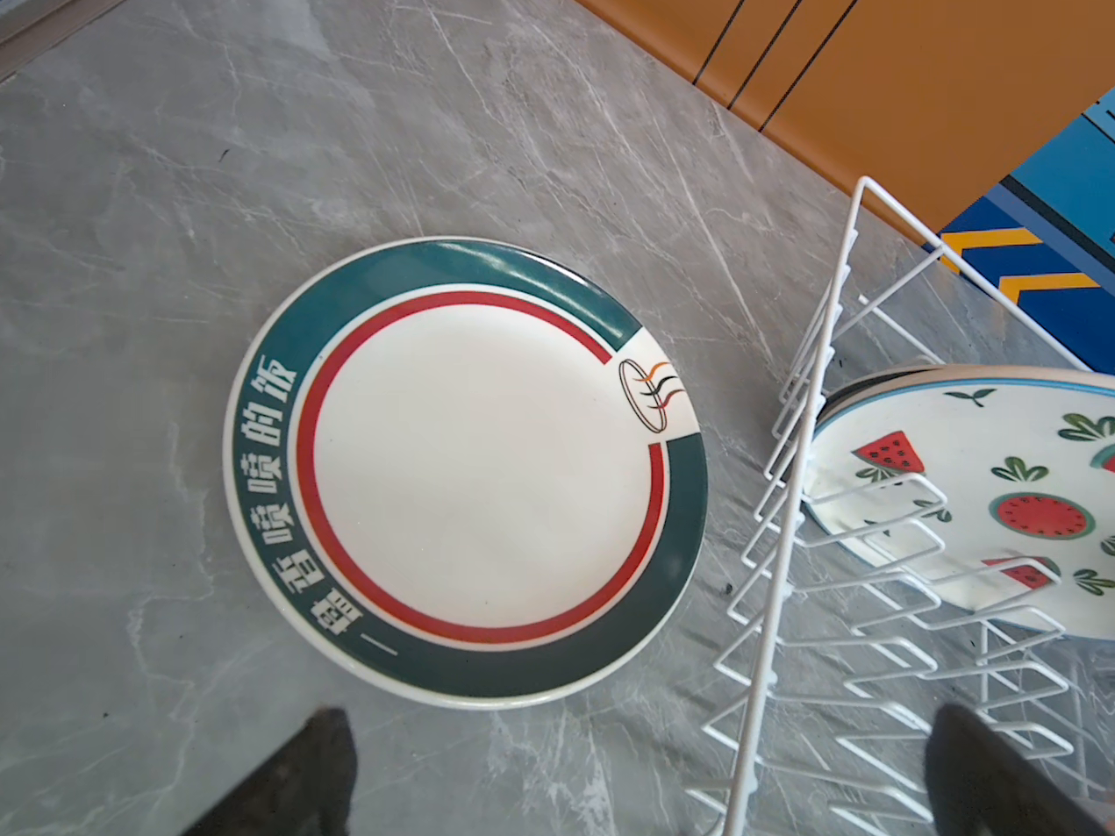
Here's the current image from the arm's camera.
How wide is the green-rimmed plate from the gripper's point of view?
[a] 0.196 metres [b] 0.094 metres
a
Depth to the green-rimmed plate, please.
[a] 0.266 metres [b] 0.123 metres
a
